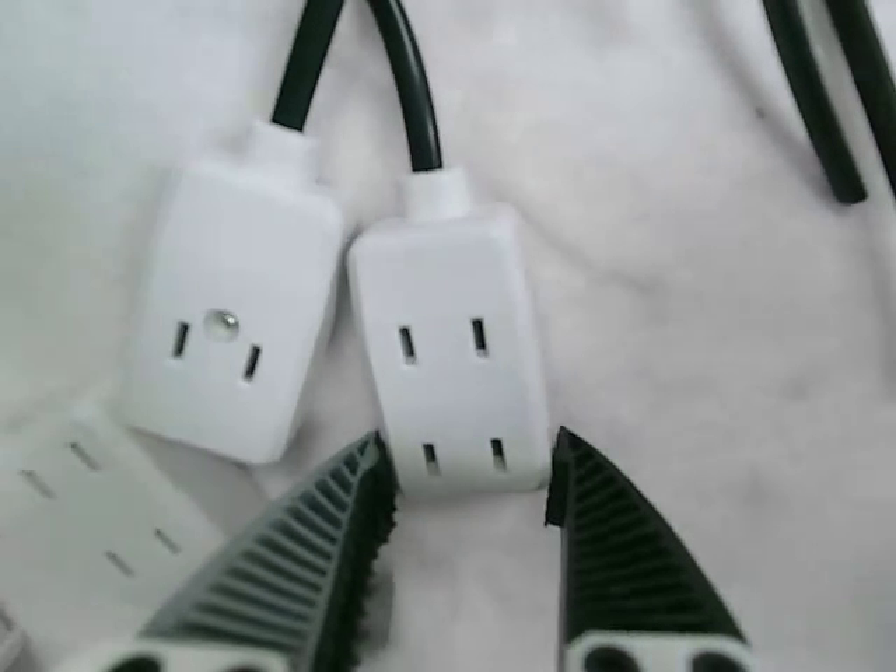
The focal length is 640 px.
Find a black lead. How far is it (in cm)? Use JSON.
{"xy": [405, 100], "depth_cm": 9.9}
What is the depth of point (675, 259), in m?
0.11
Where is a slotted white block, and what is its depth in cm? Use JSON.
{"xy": [83, 518], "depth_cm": 12.2}
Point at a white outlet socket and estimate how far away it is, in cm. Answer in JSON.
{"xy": [448, 352], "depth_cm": 10.8}
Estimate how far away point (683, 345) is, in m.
0.12
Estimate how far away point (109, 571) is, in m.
0.13
